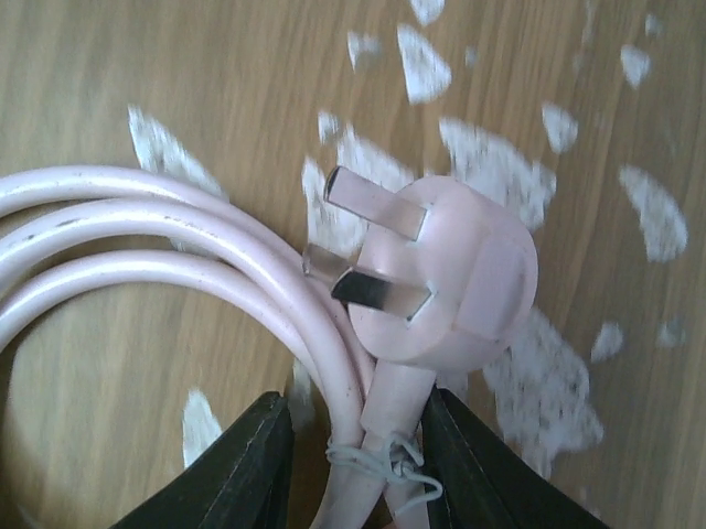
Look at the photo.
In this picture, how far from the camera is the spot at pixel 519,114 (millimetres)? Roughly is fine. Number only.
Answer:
107
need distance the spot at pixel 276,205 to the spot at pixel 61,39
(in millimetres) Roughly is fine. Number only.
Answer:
57
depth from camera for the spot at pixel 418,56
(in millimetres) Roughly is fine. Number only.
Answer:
103
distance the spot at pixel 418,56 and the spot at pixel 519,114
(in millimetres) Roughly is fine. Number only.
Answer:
29
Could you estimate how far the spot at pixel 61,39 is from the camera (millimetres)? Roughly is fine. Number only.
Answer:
92
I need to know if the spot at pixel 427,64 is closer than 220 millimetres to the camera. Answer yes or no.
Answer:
yes
